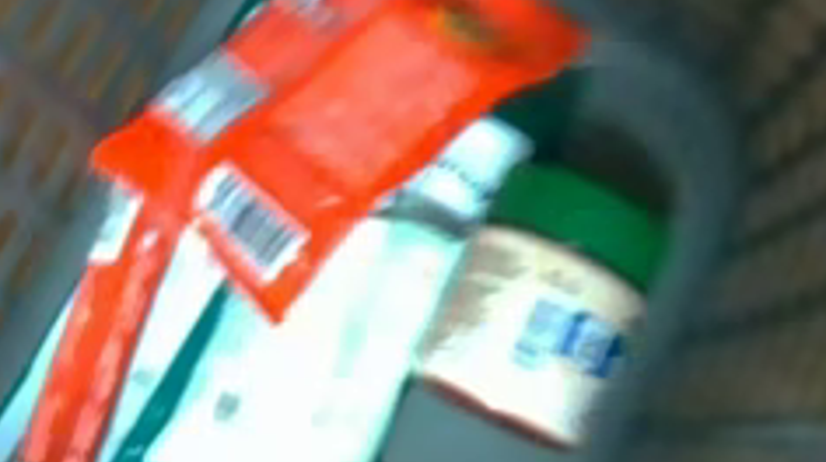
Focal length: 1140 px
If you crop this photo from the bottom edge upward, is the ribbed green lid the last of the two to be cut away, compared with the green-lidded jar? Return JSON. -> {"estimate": "yes"}
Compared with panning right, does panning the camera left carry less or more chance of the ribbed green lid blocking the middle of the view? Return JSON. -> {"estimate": "less"}
